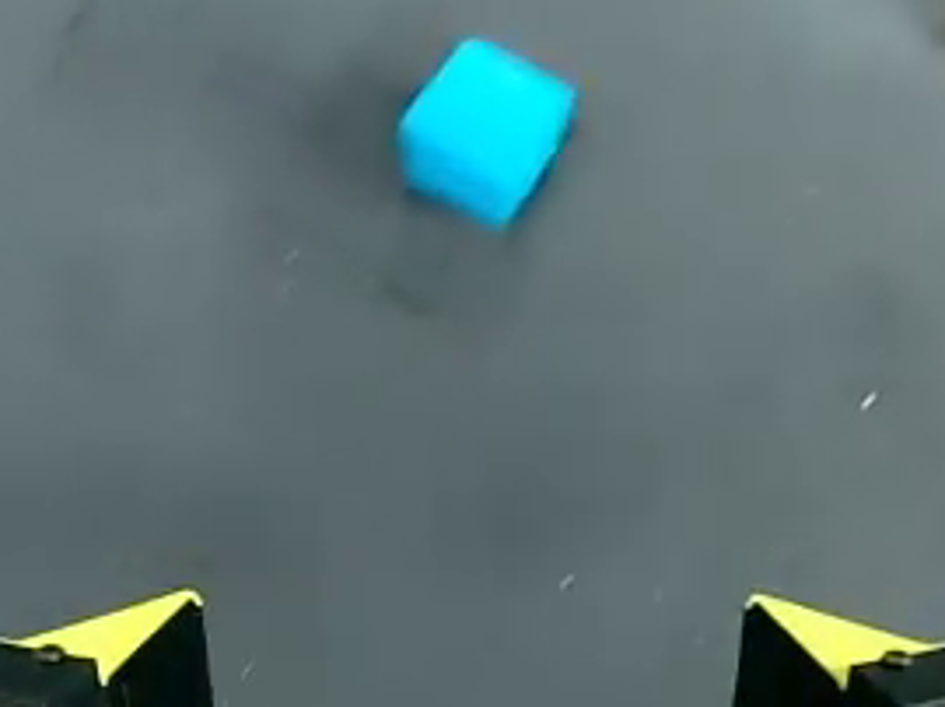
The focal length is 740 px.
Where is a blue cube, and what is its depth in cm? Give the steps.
Pixel: (488, 120)
Edges: (417, 98), (549, 164)
Size in the image = √((549 - 417)² + (164 - 98)²) = 148 px
Physical size ≈ 3.5 cm
Distance = focal length · physical size / size in the image = 740 · 3.5 / 148 = 17.5 cm
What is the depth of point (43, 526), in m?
0.17
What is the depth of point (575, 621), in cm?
17.3
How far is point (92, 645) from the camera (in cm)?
8.0
